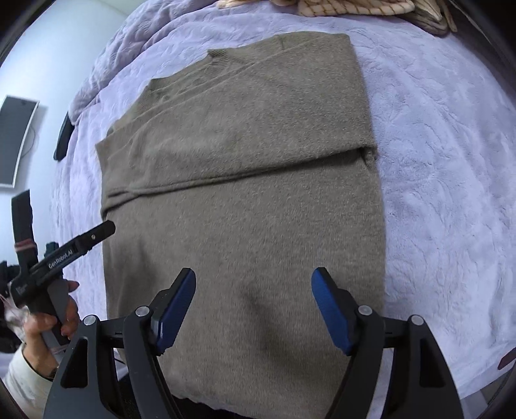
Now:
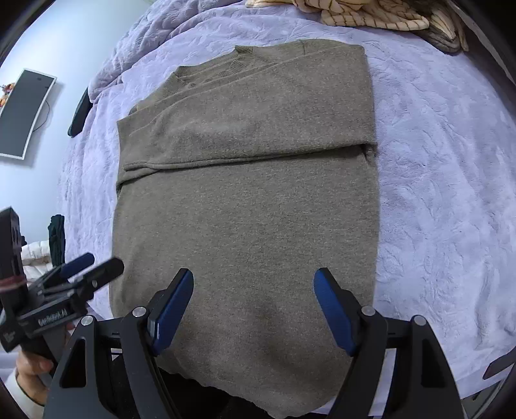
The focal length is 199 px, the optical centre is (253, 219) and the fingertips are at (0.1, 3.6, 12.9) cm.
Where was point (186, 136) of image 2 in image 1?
[163, 156]
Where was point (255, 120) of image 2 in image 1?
[235, 131]
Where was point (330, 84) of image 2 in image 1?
[316, 80]
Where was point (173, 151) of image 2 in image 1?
[151, 174]
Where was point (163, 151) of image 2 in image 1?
[142, 175]
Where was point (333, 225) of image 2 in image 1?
[334, 247]
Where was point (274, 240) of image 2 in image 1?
[269, 269]
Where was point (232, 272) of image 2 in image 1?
[227, 304]
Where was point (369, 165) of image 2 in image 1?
[369, 171]
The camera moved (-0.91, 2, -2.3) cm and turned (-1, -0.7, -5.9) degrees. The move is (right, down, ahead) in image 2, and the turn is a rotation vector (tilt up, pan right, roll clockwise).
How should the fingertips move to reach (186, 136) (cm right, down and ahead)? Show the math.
In image 1: (163, 156)
Lens distortion: too large to triangulate
Depth ≈ 24.2 cm
Right of the camera ≈ -9.0 cm
Down from the camera ≈ -11.2 cm
Offset = (right, down, depth) − fingertips = (-9.0, -11.2, 24.2) − (0.1, 3.6, 12.9) = (-9.1, -14.8, 11.3) cm
Between the fingers? no
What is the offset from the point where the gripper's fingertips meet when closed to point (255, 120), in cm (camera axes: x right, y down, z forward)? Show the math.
In image 1: (235, 131)
Lens distortion: small
Corrected for the turn = (235, 131) rotated by (1, 0.7, 5.9) degrees = (247, 126)
Shift in x = 247 − 255 = -8 px, too small to triangulate
Depth ≈ 20.6 cm
Right of the camera ≈ 0.3 cm
Down from the camera ≈ -11.3 cm
Offset = (right, down, depth) − fingertips = (0.3, -11.3, 20.6) − (0.1, 3.6, 12.9) = (0.2, -14.9, 7.7) cm
Between the fingers? no
